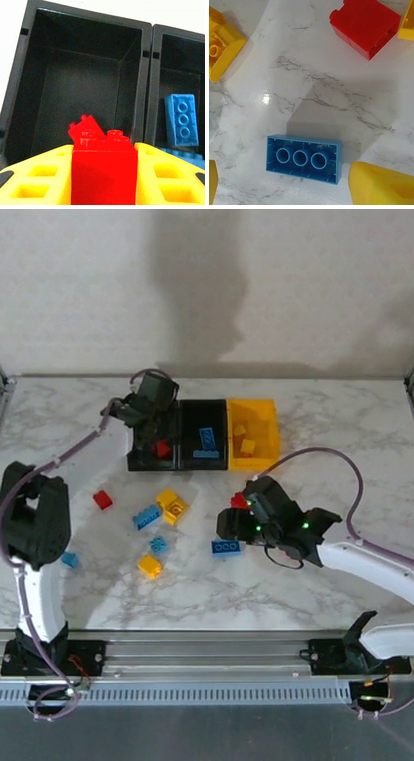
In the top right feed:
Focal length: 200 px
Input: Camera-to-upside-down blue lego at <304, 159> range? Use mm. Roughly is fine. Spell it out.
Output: one hundred seventy-two millimetres
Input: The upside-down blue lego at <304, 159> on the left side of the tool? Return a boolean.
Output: false
